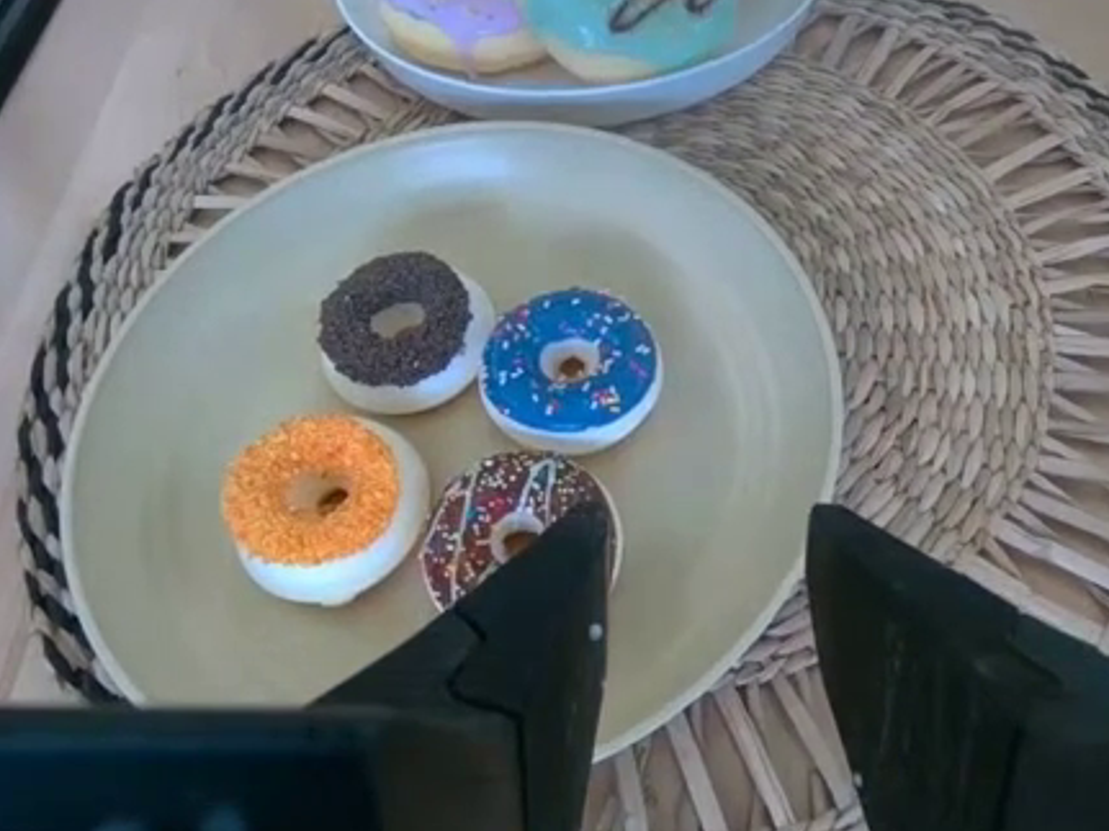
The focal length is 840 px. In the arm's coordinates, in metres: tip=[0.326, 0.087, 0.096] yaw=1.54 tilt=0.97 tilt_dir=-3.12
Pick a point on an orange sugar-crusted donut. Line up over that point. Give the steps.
Orange sugar-crusted donut: pixel (317, 500)
Spot straight below the gripper: (711, 755)
Gap right in the image ≈ -0.096 m
Gap up in the image ≈ 0.056 m
Image right, in the arm's axes = (cos(yaw), sin(yaw)) = (cos(1.54), sin(1.54)) = (0.031, 1.000)
Image up, in the arm's axes = (-sin(yaw), cos(yaw)) = (-1.000, 0.031)
Move = gap right × image right + gap up × image up = -0.096 × (0.031, 1.000) + 0.056 × (-1.000, 0.031) = (-0.059, -0.094) m
Target = tip + move = (0.326, 0.087) + (-0.059, -0.094) = (0.267, -0.007) m
Distance to move = √((-0.059)² + (-0.094)²) = 0.111 m
Lined up to begin with (within 0.02 m)? 0.111 ≥ 0.02, so no
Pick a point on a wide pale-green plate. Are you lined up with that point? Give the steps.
Wide pale-green plate: pixel (140, 400)
Spot straight below the gripper: (711, 755)
Gap right in the image ≈ -0.152 m
Gap up in the image ≈ 0.088 m
Image right, in the arm's axes = (cos(yaw), sin(yaw)) = (cos(1.54), sin(1.54)) = (0.031, 1.000)
Image up, in the arm's axes = (-sin(yaw), cos(yaw)) = (-1.000, 0.031)
Move = gap right × image right + gap up × image up = -0.152 × (0.031, 1.000) + 0.088 × (-1.000, 0.031) = (-0.093, -0.149) m
Target = tip + move = (0.326, 0.087) + (-0.093, -0.149) = (0.233, -0.062) m
Distance to move = √((-0.093)² + (-0.149)²) = 0.176 m
Lined up (within 0.02 m)? 0.176 ≥ 0.02, so no
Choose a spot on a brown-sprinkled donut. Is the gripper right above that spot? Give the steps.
Brown-sprinkled donut: pixel (400, 330)
Spot straight below the gripper: (711, 755)
Gap right in the image ≈ -0.082 m
Gap up in the image ≈ 0.108 m
Image right, in the arm's axes = (cos(yaw), sin(yaw)) = (cos(1.54), sin(1.54)) = (0.031, 1.000)
Image up, in the arm's axes = (-sin(yaw), cos(yaw)) = (-1.000, 0.031)
Move = gap right × image right + gap up × image up = -0.082 × (0.031, 1.000) + 0.108 × (-1.000, 0.031) = (-0.111, -0.079) m
Target = tip + move = (0.326, 0.087) + (-0.111, -0.079) = (0.215, 0.008) m
Distance to move = √((-0.111)² + (-0.079)²) = 0.136 m
Lined up (within 0.02 m)? 0.136 ≥ 0.02, so no
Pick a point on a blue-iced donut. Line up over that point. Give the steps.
Blue-iced donut: pixel (569, 366)
Spot straight below the gripper: (711, 755)
Gap right in the image ≈ -0.033 m
Gap up in the image ≈ 0.093 m
Image right, in the arm's axes = (cos(yaw), sin(yaw)) = (cos(1.54), sin(1.54)) = (0.031, 1.000)
Image up, in the arm's axes = (-sin(yaw), cos(yaw)) = (-1.000, 0.031)
Move = gap right × image right + gap up × image up = -0.033 × (0.031, 1.000) + 0.093 × (-1.000, 0.031) = (-0.094, -0.030) m
Target = tip + move = (0.326, 0.087) + (-0.094, -0.030) = (0.232, 0.057) m
Distance to move = √((-0.094)² + (-0.030)²) = 0.099 m
Lined up to begin with (within 0.02 m)? 0.099 ≥ 0.02, so no
